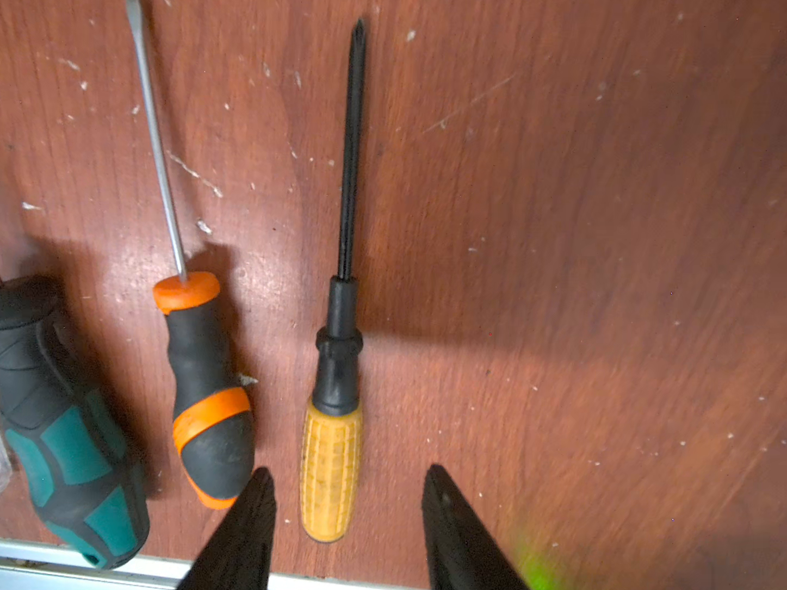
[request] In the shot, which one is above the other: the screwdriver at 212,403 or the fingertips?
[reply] The screwdriver at 212,403.
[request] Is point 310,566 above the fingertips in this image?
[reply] No.
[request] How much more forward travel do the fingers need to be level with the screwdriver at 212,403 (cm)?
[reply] Approx. 2.7 cm.
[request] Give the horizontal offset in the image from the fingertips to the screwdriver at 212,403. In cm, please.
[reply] Left: 4.7 cm.
